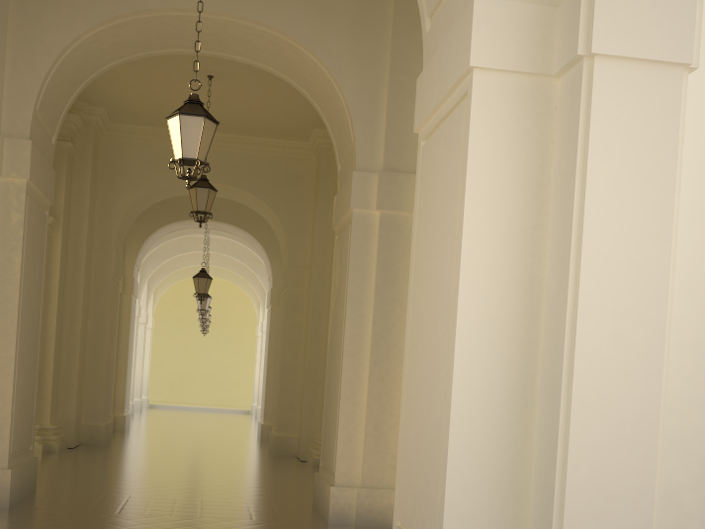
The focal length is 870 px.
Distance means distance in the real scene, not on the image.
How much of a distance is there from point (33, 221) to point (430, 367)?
5.88m

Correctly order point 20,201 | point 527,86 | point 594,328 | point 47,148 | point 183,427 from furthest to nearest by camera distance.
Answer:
point 183,427
point 47,148
point 20,201
point 527,86
point 594,328

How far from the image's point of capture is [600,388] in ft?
16.6

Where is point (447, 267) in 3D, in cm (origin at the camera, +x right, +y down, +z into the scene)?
(62, 3, 574)

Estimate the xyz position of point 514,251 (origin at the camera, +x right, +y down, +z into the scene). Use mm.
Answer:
(1006, -71, 5511)

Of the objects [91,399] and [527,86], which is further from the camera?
[91,399]

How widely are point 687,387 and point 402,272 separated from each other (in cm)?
366

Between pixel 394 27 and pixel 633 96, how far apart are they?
5337mm

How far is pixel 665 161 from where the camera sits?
5.31 metres

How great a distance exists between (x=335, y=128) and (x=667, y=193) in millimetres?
6275

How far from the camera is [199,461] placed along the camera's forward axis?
15.5 metres

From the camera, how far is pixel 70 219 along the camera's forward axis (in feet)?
54.6

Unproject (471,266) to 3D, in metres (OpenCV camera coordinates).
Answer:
(0.73, 0.02, 5.45)

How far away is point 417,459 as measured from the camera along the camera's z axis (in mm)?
5993

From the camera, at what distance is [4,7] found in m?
9.56

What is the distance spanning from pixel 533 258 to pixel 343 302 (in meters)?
4.77

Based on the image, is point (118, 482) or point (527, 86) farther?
point (118, 482)

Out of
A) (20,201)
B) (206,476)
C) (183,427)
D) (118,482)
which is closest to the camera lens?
(20,201)

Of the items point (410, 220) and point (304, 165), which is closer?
point (410, 220)

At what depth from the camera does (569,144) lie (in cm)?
540

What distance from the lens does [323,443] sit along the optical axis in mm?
10730

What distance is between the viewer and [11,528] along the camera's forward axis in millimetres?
7812

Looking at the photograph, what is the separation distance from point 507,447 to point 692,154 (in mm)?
3330
